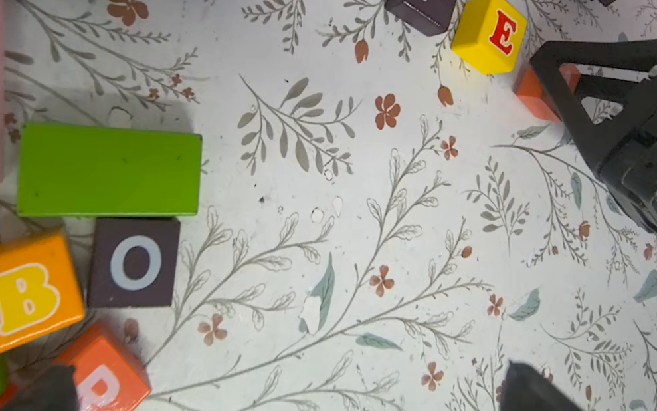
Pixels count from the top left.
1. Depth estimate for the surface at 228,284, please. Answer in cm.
20.0 cm
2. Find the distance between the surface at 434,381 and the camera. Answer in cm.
26.7 cm
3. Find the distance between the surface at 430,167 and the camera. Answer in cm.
24.6 cm
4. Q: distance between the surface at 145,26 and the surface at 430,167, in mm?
157 mm
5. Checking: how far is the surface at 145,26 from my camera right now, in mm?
166 mm
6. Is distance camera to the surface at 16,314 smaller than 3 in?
No
